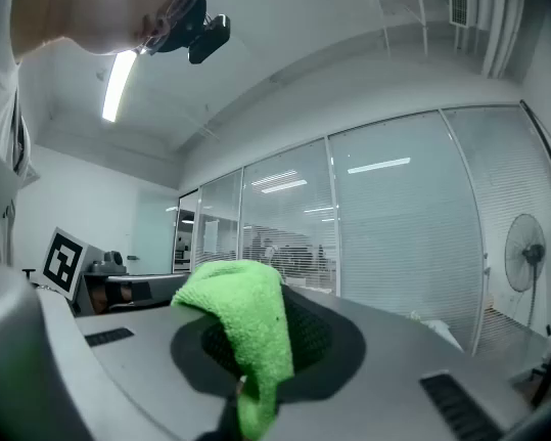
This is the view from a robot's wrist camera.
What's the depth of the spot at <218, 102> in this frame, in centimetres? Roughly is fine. I'd say 191 cm.
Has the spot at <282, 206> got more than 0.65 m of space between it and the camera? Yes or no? yes
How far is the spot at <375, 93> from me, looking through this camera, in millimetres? Somewhere near 1065 mm.
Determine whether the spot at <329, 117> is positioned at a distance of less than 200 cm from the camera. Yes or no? yes
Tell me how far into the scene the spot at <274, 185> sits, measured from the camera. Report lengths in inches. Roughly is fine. Estimated at 63 in.
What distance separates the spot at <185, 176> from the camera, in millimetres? Its depth is about 2982 mm.
